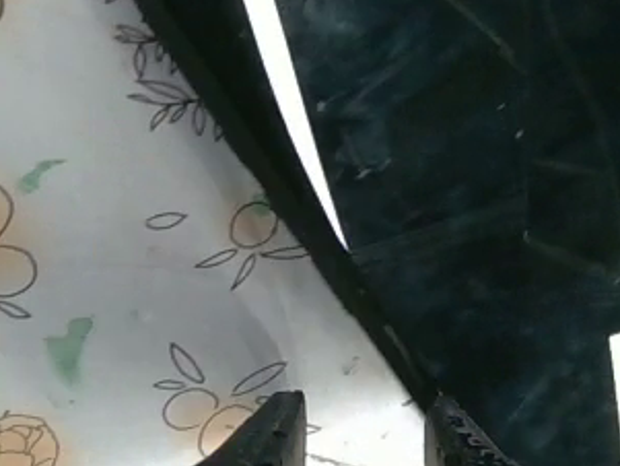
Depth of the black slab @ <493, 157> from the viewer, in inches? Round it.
5
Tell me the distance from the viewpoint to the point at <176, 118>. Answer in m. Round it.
0.12
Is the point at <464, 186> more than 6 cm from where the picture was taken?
Yes.
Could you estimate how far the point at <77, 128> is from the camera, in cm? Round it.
12
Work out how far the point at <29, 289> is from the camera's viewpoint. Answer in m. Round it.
0.13
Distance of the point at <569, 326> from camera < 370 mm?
Yes.
